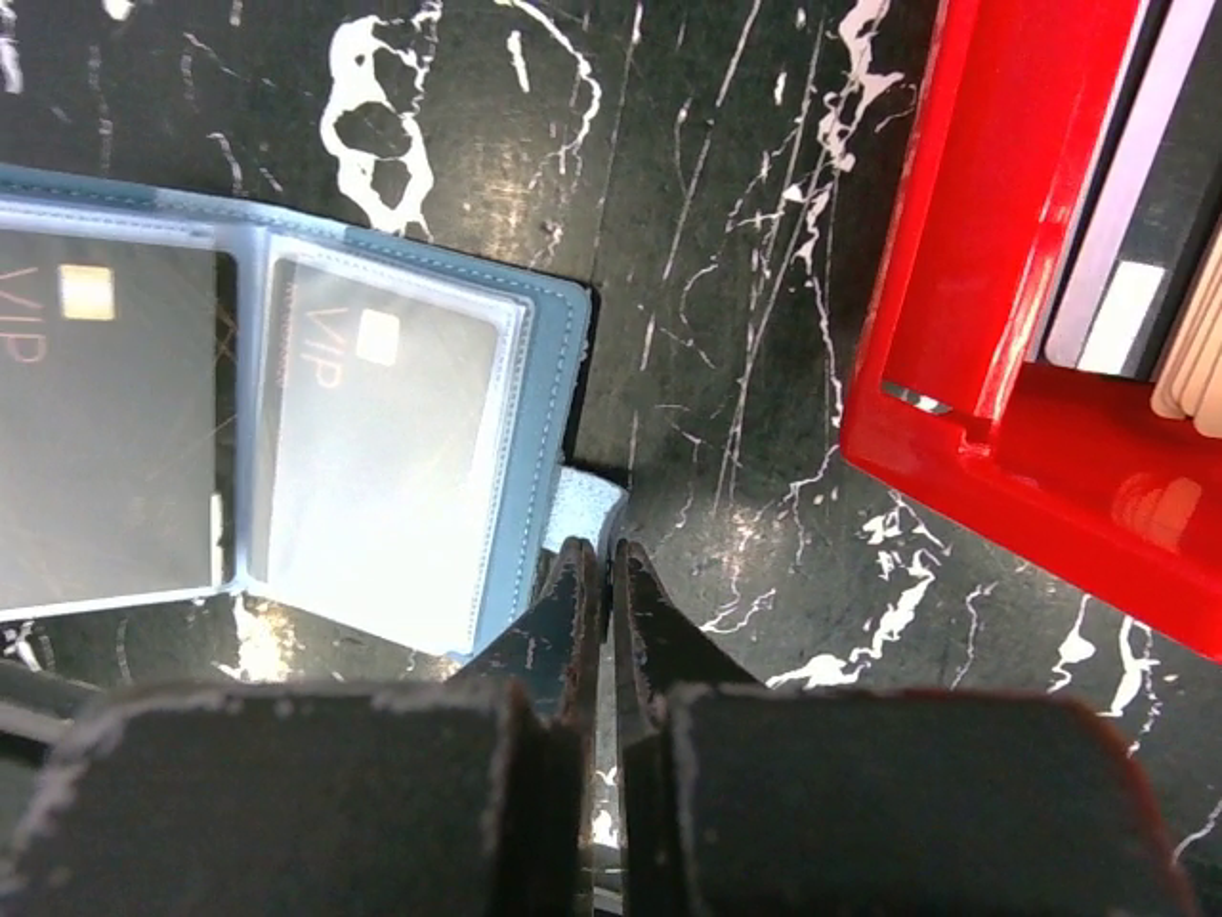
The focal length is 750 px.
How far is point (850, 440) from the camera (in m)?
0.133
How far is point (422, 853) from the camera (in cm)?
3.0
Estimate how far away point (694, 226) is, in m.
0.154
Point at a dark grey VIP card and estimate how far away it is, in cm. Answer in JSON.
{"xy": [117, 329], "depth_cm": 15.4}
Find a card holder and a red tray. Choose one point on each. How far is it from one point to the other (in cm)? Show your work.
Card holder: at (325, 402), depth ≈ 17.5 cm
Red tray: at (1054, 459), depth ≈ 11.5 cm
Difference in the image plane ≈ 13.7 cm
Depth difference = 17.5 − 11.5 = 6.0 cm
Straight-line distance = √(difference in the image plane² + depth difference²) = √(13.7² + 6.0²) = 15.0 cm
